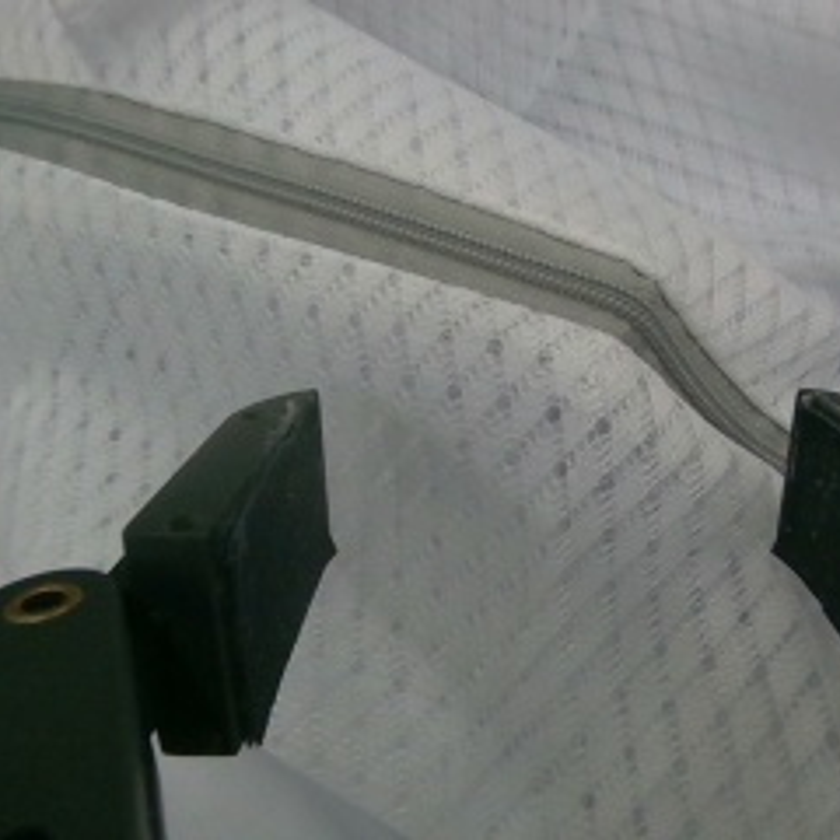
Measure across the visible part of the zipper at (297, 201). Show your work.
Physical size ~ 15.6 cm
Edges: (6, 81), (728, 378)
Apparent size = sqrt((728 - 6)**2 + (378 - 81)**2) = 781 px
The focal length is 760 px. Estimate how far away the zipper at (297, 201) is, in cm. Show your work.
Distance = focal length * physical size / apparent size = 760 * 15.6 / 781 = 15.2 cm
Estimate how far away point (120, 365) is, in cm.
15.9
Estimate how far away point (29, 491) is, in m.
0.154
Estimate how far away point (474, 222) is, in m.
0.136
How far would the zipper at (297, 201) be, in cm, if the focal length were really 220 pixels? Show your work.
Distance = focal length * physical size / apparent size = 220 * 15.6 / 781 = 4.4 cm
